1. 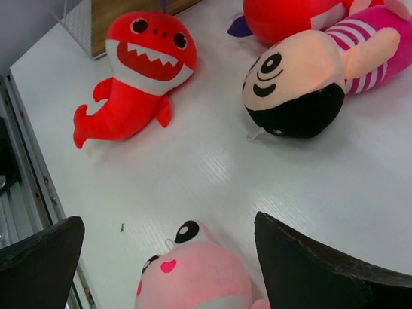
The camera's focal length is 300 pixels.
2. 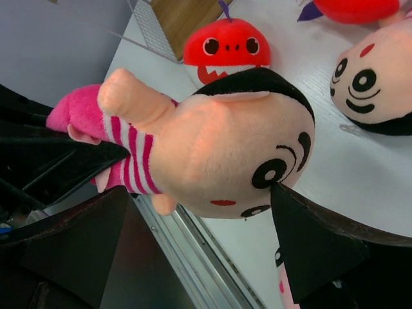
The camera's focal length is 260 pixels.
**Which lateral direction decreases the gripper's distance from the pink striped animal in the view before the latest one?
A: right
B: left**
A

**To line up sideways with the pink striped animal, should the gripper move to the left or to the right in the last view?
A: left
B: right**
A

